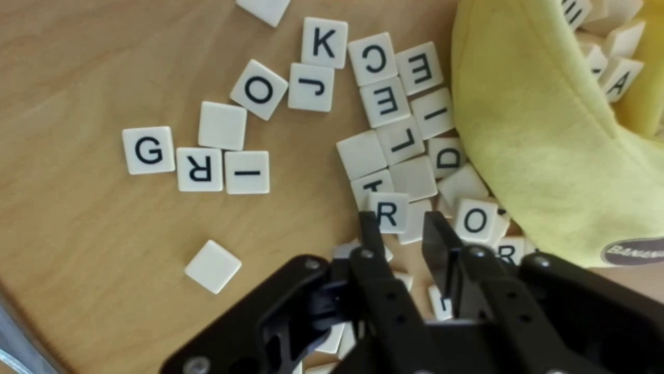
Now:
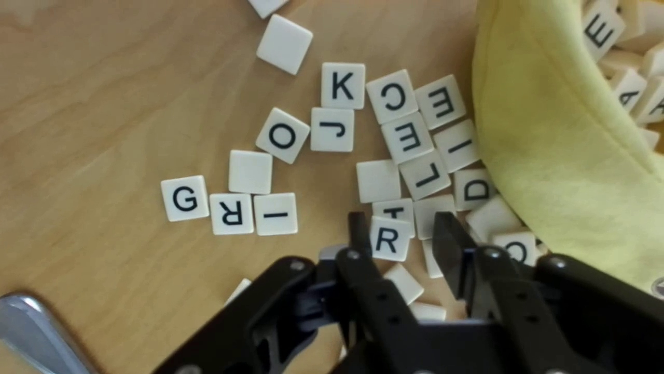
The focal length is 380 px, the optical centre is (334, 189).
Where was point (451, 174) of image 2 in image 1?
[425, 141]
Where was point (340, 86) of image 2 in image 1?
[322, 43]
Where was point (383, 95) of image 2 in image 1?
[364, 57]
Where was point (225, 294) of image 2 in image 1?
[187, 257]
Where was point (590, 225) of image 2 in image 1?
[552, 192]
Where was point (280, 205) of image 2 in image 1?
[253, 164]
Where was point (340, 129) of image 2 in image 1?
[319, 87]
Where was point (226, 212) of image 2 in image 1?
[194, 167]
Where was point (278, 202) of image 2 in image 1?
[250, 160]
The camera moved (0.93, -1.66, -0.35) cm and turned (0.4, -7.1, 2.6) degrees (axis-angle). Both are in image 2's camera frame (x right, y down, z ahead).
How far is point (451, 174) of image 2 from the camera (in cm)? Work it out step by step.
Match in image 1: (425, 141)
Lens distortion: small
Corrected for the turn = (425, 141) rotated by (-0.4, 7.1, -2.6) degrees = (474, 137)
Disparity in y = 137 - 174 = -37 px
Pixels from centre = 137 - 189 = -52 px
Depth = (focal length * move down - pixels from centre * move ahead) / disparity = (380 * (-1.66) - (-52) * (-0.35)) / (-37) = (-630.8 - 18.2) / (-37) = -649 / (-37) = 17.5 cm
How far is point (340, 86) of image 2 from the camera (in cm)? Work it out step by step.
Match in image 1: (322, 43)
Lens distortion: small
Corrected for the turn = (322, 43) rotated by (-0.4, 7.1, -2.6) degrees = (363, 45)
Disparity in y = 45 - 86 = -41 px
Pixels from centre = 45 - 189 = -144 px
Depth = (focal length * move down - pixels from centre * move ahead) / disparity = (380 * (-1.66) - (-144) * (-0.35)) / (-41) = (-630.8 - 50.4) / (-41) = -681.2 / (-41) = 16.6 cm
